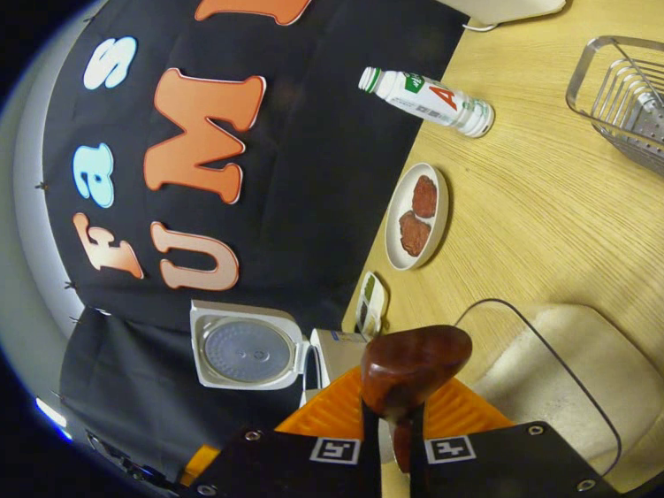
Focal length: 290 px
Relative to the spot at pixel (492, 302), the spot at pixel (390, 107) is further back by 307 millimeters.
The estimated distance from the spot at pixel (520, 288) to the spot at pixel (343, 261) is 626 millimeters.
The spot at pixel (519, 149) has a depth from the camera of 267 millimeters.
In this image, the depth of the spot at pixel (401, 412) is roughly 89 millimeters.
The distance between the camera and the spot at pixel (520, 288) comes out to 246 millimeters.
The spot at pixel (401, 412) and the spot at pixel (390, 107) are 683 millimeters apart.
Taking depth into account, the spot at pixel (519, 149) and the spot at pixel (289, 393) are 1319 millimeters apart.
